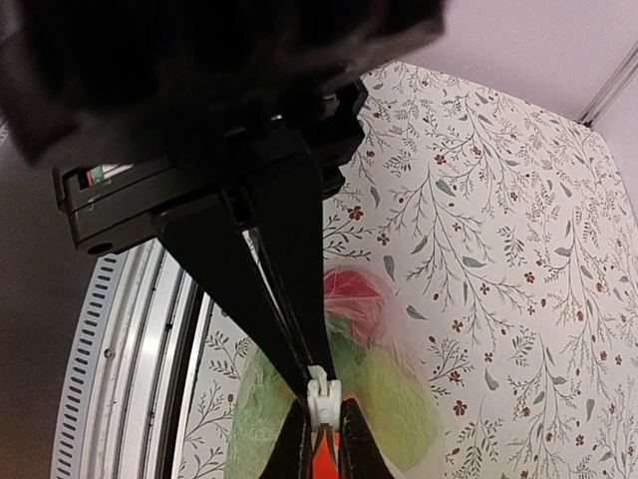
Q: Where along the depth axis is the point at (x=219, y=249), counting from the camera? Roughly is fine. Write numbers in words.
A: Eight centimetres
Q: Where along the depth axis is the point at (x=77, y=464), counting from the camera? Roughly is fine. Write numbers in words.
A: Twenty-four centimetres
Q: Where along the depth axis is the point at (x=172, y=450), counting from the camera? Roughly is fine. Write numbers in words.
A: Twenty-seven centimetres
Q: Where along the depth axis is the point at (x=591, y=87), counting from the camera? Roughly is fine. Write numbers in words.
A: Fifty-five centimetres
